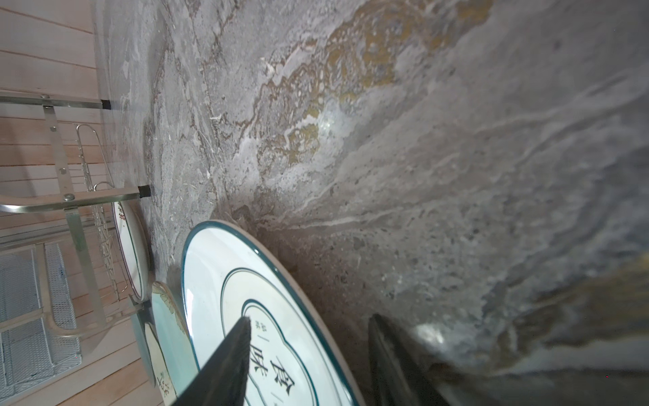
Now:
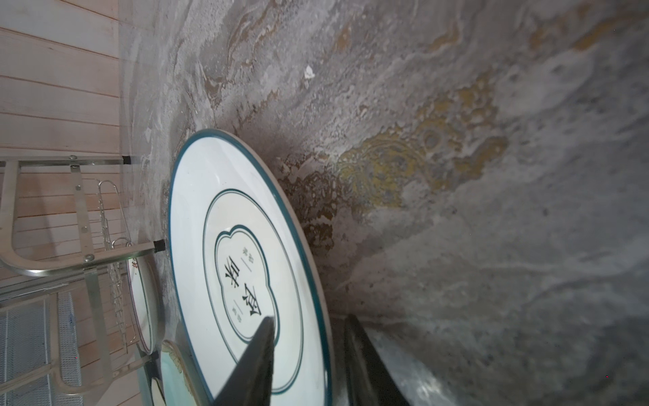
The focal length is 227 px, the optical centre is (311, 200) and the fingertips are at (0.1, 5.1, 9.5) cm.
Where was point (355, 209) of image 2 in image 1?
[343, 98]
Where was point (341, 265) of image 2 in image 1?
[326, 167]
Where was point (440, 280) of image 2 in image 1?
[430, 157]
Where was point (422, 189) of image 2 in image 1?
[418, 53]
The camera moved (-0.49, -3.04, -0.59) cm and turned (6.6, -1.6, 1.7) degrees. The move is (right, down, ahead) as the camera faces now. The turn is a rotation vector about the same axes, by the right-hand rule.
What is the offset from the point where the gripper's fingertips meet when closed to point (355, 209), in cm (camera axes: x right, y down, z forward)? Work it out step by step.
Match in image 1: (343, 98)
Lens distortion: small
With the camera's turn undone = (343, 98) rotated by (-6.6, 1.6, -1.7) degrees = (345, 127)
Disparity in y = 127 - 209 = -82 px
Pixels from centre = 127 - 200 = -73 px
Depth = (focal length * move down - pixels from centre * move ahead) / disparity = (227 * (-3.04) - (-73) * (-0.59)) / (-82) = (-690.08 - 43.07) / (-82) = -733.15 / (-82) = 8.9 cm
Right of the camera = (x - centre x) * depth / focal length = (355 - 311) * 8.9 / 227 = 1.7 cm
Down from the camera = (y - centre y) * depth / focal length = (209 - 200) * 8.9 / 227 = 0.4 cm
Offset = (right, down, depth) - fingertips = (1.7, 0.4, 8.9) - (0.1, 5.1, 9.5) = (1.6, -4.7, -0.6) cm
Would closing now pinch that exact spot? no
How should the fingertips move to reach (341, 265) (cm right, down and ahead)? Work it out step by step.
Match in image 1: (326, 167)
Lens distortion: small, but non-square pixels can throw off triangulation
Depth by eye: about 10.5 cm
Right of the camera: about 1.4 cm
Down from the camera: about 2.8 cm
Offset = (right, down, depth) - fingertips = (1.4, 2.8, 10.5) - (0.1, 5.1, 9.5) = (1.3, -2.3, 1.0) cm
Would closing now pinch that exact spot? no
